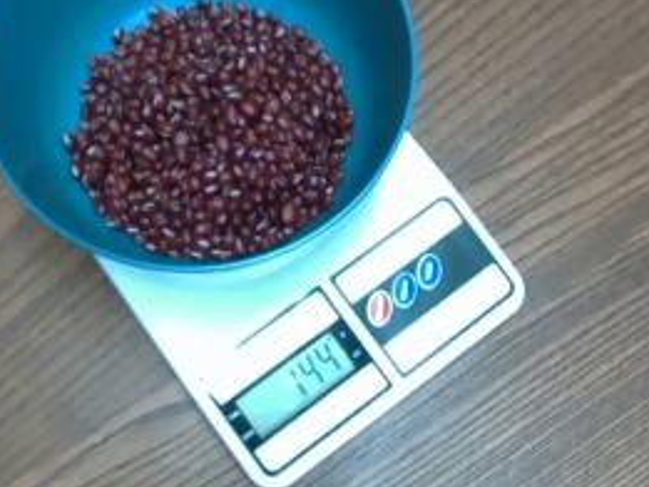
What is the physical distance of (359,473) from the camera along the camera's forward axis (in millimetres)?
363

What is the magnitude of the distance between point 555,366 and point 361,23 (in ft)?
0.59

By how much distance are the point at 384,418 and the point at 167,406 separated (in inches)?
3.90

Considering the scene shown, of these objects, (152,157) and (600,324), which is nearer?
(152,157)

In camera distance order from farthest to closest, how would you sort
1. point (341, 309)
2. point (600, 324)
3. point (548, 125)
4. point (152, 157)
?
point (548, 125)
point (600, 324)
point (341, 309)
point (152, 157)

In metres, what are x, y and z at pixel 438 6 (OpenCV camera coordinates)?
(0.060, -0.125, 0.428)

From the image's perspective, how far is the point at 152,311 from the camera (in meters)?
0.36

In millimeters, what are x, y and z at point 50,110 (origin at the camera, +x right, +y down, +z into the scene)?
(-117, -57, 343)

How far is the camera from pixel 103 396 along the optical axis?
0.37 metres

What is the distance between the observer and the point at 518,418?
372mm

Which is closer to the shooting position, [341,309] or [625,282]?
[341,309]

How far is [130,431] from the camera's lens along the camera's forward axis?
0.36 meters

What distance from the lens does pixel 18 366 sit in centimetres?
36.9

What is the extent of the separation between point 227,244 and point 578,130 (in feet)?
0.64

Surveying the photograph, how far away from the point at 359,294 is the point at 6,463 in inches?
6.93

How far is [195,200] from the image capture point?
13.18 inches

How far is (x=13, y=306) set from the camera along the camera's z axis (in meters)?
0.38

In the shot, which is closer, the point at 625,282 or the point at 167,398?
the point at 167,398

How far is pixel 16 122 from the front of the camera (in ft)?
1.03

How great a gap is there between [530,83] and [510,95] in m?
0.01

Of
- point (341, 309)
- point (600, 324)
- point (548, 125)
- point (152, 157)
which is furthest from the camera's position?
point (548, 125)

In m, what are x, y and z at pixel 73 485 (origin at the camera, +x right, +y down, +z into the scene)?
(-0.112, 0.108, 0.355)

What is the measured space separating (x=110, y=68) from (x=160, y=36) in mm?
27
